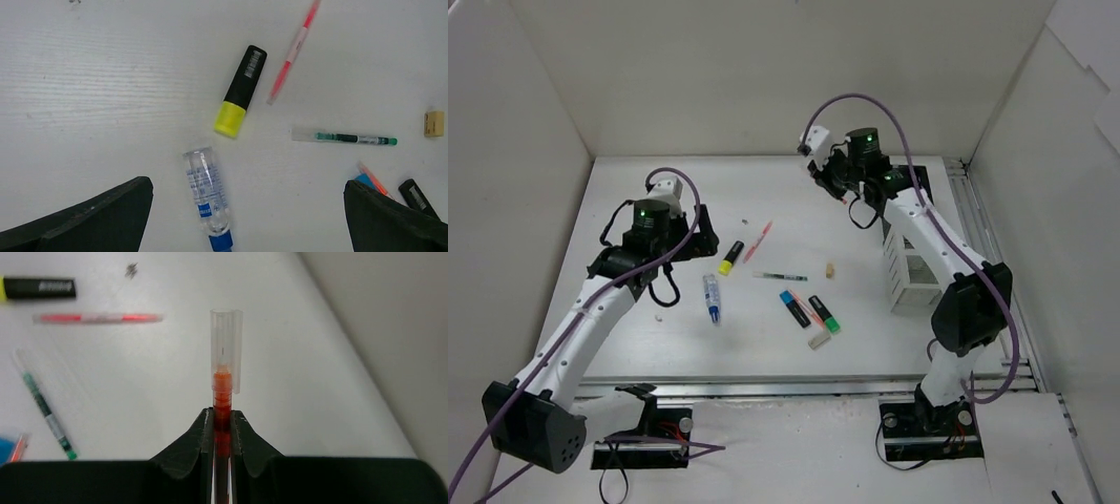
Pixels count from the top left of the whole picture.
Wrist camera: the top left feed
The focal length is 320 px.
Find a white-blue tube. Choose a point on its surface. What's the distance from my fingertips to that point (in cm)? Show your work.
Where the fingertips would meet: pixel (246, 184), depth ≈ 14.9 cm
White-blue tube: pixel (209, 199), depth ≈ 31.7 cm
Ahead = object depth - fingertip depth = 31.7 - 14.9 = 16.8 cm
Right of the fingertips ≈ -4.3 cm
Down from the fingertips ≈ 3.4 cm
Straight-line distance = √(ahead² + right² + down²) = √(16.8² + (-4.3)² + 3.4²) = 17.7 cm
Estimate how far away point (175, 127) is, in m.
0.340
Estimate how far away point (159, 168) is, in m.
0.333
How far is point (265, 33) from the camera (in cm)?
37.2
